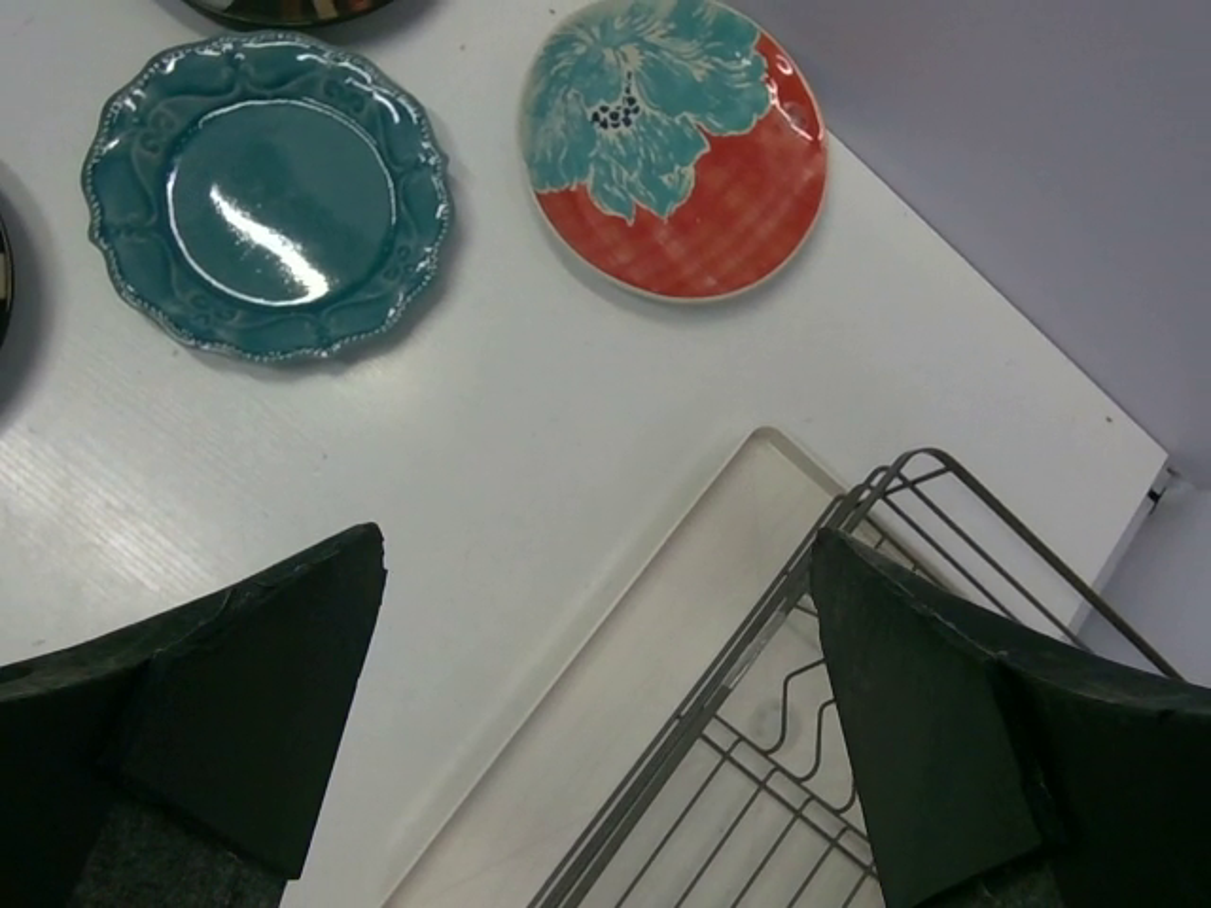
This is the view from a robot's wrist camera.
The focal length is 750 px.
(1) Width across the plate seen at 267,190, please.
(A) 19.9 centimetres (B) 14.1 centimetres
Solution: (A) 19.9 centimetres
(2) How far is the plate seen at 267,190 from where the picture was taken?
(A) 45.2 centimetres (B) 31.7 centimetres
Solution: (A) 45.2 centimetres
